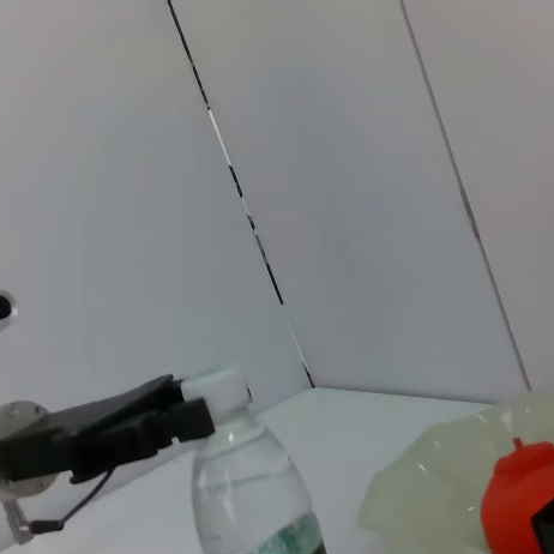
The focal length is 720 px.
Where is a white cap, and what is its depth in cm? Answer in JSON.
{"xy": [224, 390], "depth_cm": 33.5}
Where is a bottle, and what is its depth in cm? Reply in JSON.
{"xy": [254, 518], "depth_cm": 32.4}
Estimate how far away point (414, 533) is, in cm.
47.9
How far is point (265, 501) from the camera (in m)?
0.326
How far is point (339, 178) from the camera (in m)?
0.802
